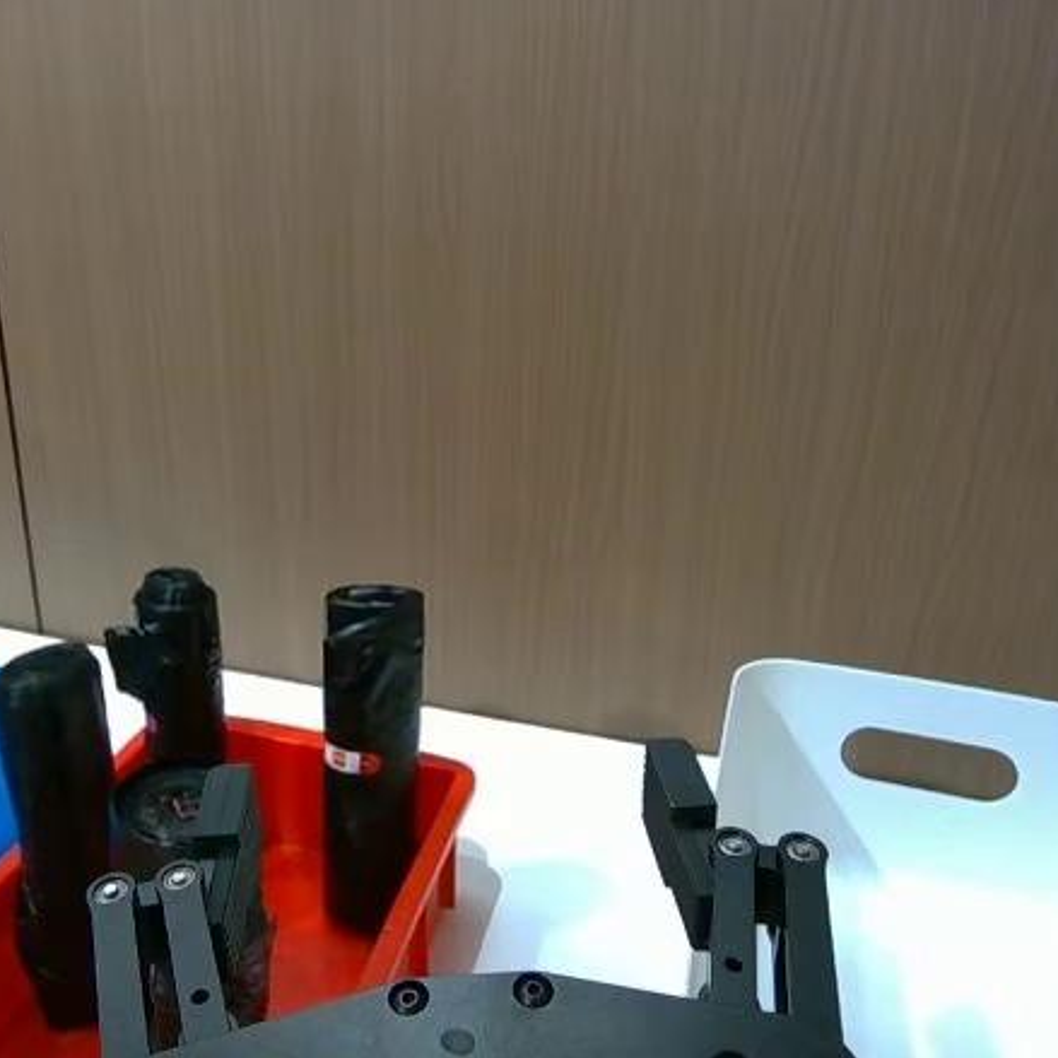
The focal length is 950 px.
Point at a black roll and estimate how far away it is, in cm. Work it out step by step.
Pixel: (372, 651)
Edge pixels: (373, 586), (373, 931)
Apparent span = 931 - 586 = 345 px
Real span ≈ 16.4 cm
Distance = focal length · real span / apparent span = 950 · 16.4 / 345 = 45.2 cm
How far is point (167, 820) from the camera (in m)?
0.286
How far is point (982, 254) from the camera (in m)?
0.469
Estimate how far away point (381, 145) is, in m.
0.552
